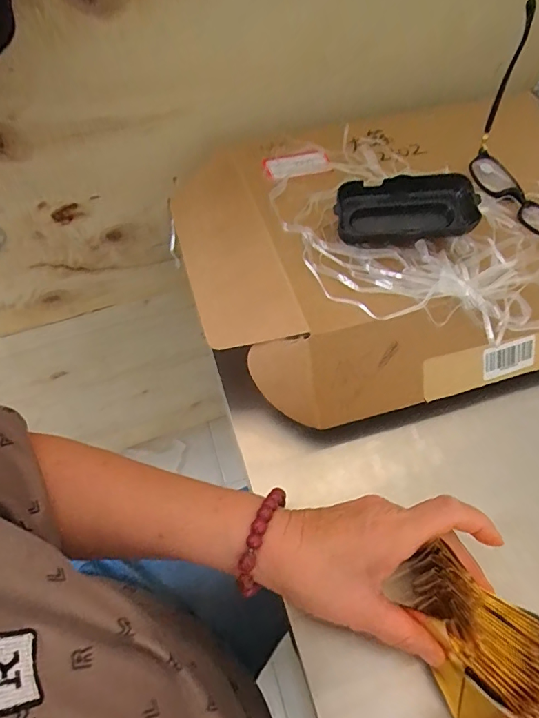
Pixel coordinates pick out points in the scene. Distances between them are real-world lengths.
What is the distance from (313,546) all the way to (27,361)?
617mm

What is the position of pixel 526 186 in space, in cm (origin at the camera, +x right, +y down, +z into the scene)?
(24.3, -16.3, 42.9)

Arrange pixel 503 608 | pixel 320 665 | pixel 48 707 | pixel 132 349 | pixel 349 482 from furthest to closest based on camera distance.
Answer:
pixel 132 349 > pixel 349 482 > pixel 320 665 > pixel 503 608 > pixel 48 707

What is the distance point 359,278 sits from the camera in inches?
13.89

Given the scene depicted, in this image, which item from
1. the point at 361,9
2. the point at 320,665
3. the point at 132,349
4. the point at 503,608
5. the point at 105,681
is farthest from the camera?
the point at 132,349

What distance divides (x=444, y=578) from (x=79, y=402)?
78.9cm

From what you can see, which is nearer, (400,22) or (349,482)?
(349,482)

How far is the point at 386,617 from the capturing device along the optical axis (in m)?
0.271

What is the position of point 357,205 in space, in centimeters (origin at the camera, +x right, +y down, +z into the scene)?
(7.4, -12.8, 38.0)

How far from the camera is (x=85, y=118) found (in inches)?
17.15

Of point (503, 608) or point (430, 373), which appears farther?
point (430, 373)

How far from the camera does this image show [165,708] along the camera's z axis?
0.230m

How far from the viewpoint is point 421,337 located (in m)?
0.355

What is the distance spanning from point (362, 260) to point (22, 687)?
1.054ft

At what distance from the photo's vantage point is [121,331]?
29.40 inches

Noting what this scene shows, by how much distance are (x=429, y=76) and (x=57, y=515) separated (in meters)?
0.572

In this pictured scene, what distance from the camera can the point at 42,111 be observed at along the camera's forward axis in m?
0.425

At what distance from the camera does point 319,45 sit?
0.478 meters

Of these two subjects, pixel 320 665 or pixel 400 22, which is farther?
pixel 400 22

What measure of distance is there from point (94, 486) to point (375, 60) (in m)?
0.516

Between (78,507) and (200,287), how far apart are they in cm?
20.0

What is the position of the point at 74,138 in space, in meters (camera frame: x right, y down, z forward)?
(-0.193, -0.218, 0.448)

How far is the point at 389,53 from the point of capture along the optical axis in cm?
49.7
